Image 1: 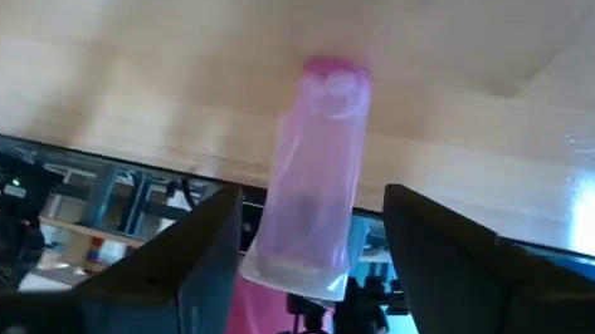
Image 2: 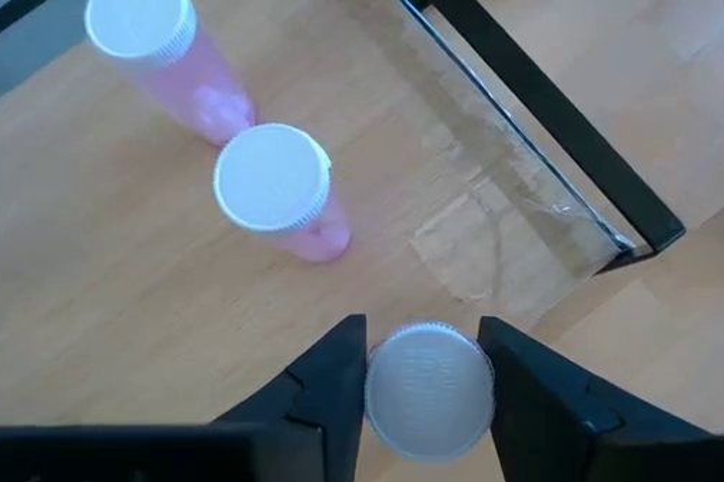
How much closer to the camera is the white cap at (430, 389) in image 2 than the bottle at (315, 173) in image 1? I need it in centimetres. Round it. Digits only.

2

